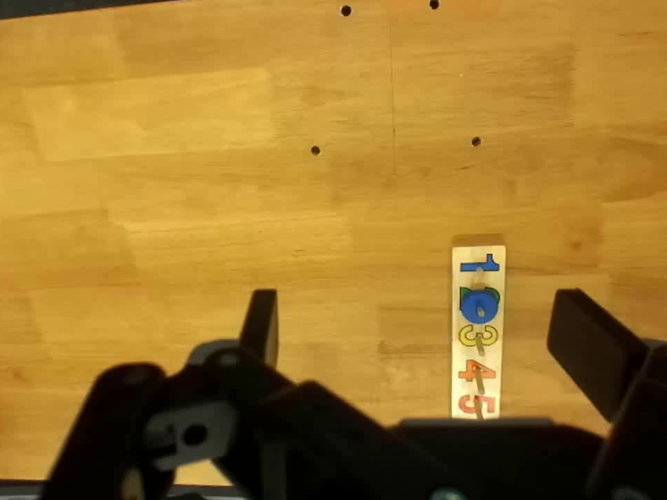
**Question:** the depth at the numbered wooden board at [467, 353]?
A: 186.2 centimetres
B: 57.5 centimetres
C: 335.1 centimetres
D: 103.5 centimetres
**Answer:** B

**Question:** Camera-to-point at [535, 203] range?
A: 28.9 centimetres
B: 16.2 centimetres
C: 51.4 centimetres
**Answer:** C

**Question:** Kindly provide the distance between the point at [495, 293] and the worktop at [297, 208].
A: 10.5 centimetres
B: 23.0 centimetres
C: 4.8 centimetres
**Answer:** B

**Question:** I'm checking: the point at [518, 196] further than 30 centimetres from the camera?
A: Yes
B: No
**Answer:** A

